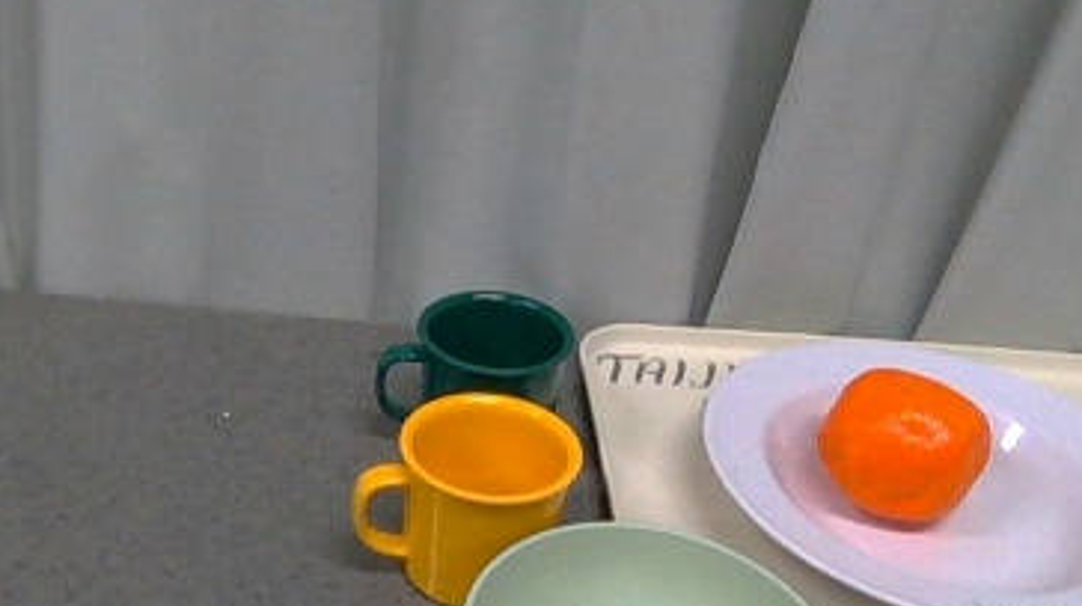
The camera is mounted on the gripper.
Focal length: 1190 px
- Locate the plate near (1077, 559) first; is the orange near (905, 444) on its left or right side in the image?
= left
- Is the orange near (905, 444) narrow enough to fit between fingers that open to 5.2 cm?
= no
